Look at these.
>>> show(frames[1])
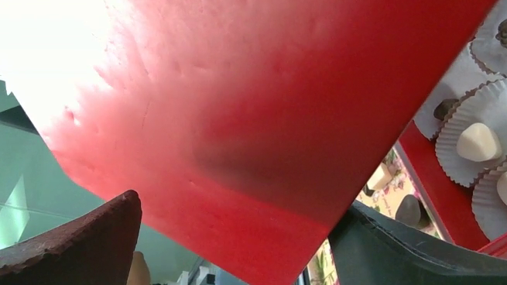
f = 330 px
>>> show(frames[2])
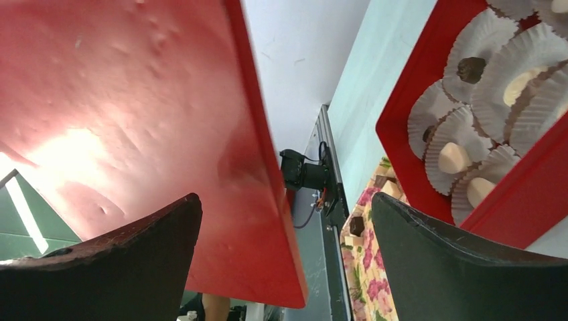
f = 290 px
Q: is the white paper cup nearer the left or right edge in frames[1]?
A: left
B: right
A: B: right
